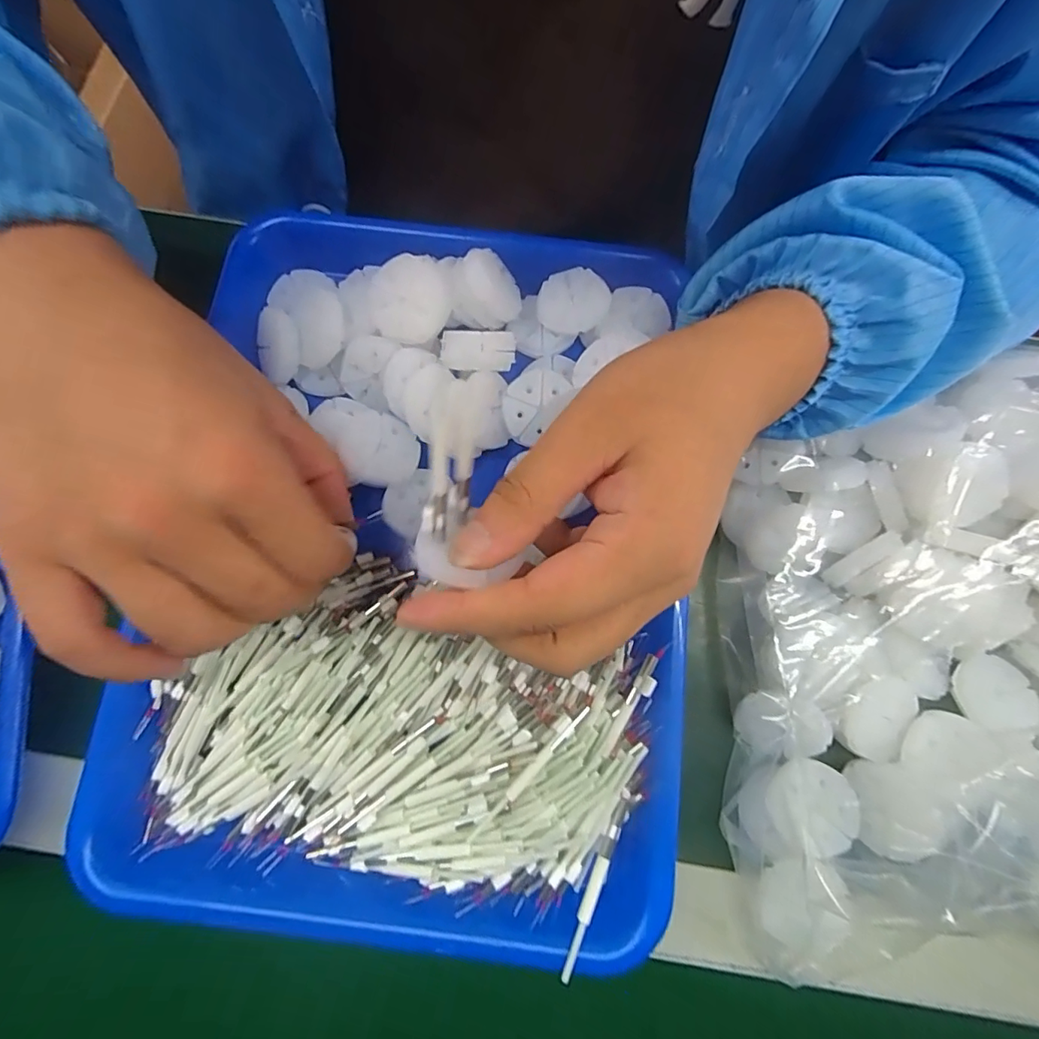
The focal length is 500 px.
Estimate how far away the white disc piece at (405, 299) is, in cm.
24.1
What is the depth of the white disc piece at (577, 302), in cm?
26.6
